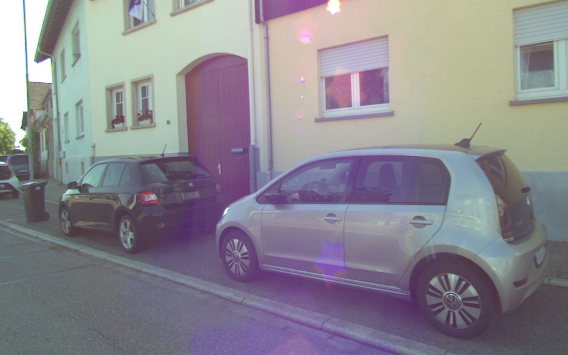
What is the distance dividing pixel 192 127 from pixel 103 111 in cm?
407

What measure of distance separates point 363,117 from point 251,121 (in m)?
2.93

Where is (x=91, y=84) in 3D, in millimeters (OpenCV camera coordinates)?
(-6384, -2997, 13137)

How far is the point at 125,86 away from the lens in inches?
466

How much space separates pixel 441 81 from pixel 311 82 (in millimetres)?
2500

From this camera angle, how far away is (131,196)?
229 inches

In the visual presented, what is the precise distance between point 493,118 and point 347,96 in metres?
4.48

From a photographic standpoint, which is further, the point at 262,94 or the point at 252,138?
the point at 252,138

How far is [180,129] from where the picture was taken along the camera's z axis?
34.1 feet

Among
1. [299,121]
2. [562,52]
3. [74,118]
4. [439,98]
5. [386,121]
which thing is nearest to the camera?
[562,52]

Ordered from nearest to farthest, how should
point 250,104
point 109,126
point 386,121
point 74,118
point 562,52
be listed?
point 562,52 < point 386,121 < point 250,104 < point 109,126 < point 74,118

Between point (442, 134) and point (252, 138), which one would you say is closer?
point (442, 134)

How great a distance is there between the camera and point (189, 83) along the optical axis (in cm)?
1041

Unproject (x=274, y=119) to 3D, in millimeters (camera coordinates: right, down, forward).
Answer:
(-194, -1182, 8315)

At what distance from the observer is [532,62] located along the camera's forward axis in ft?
19.3

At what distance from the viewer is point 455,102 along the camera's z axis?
20.1 ft

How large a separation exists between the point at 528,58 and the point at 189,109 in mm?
7721

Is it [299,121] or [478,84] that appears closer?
[478,84]

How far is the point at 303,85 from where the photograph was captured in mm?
7836

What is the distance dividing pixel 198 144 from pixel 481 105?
6891 mm

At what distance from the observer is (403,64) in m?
6.59

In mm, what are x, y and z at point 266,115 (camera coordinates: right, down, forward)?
(-369, -1294, 8476)

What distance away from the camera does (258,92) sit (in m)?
8.56
